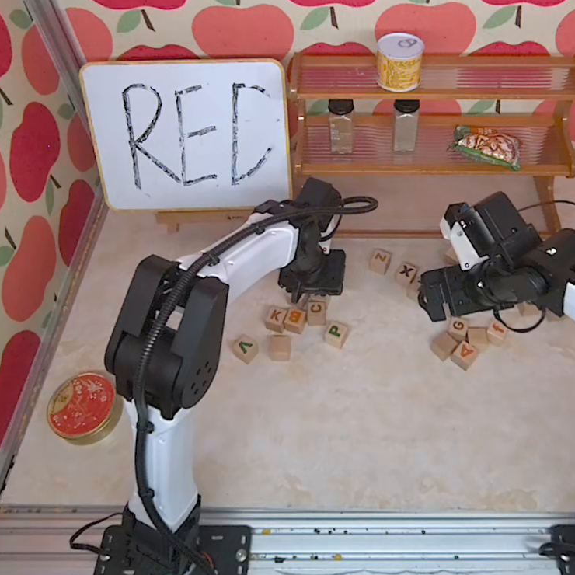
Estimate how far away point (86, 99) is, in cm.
97.9
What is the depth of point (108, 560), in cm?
74.4
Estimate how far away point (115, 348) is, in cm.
54.0
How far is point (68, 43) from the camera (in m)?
1.037
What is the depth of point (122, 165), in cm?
102.8
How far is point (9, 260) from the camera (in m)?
0.907
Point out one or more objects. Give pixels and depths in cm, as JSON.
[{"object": "yellow tin can", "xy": [400, 58], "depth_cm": 87.7}, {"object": "snack packet", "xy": [503, 147], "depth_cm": 95.4}]
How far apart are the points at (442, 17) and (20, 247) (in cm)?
82.6
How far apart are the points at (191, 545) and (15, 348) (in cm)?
44.9
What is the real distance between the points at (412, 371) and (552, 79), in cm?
61.8
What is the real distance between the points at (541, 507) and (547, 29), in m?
0.796
